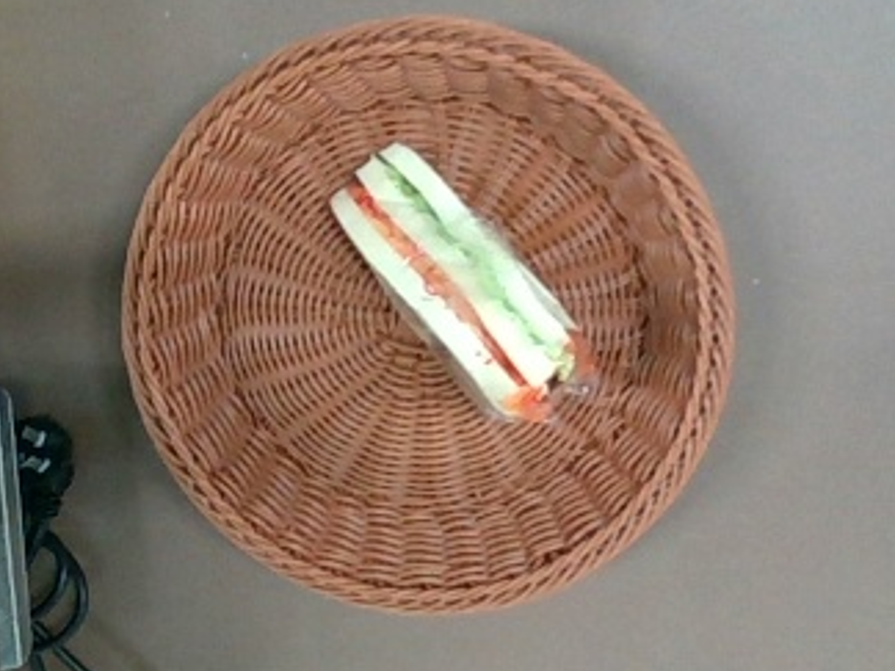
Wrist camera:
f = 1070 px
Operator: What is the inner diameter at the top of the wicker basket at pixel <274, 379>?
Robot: 273 mm
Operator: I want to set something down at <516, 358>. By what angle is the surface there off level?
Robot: 32 degrees
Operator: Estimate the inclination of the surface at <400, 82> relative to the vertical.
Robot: 35 degrees
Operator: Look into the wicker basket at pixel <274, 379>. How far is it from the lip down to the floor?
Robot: 43 mm
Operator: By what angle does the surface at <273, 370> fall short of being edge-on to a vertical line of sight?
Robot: 88 degrees
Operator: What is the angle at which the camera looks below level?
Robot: 75 degrees
